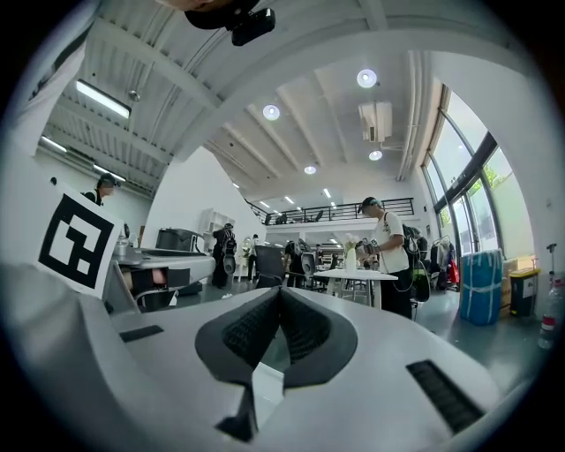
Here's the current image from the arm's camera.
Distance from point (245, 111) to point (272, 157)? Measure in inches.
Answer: 98.9 inches
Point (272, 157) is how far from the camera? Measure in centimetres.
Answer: 608.5 centimetres
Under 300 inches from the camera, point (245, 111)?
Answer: yes
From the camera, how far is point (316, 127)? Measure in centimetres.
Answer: 424.3 centimetres
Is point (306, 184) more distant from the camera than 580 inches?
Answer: no
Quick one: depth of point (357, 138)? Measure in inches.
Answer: 164.4 inches
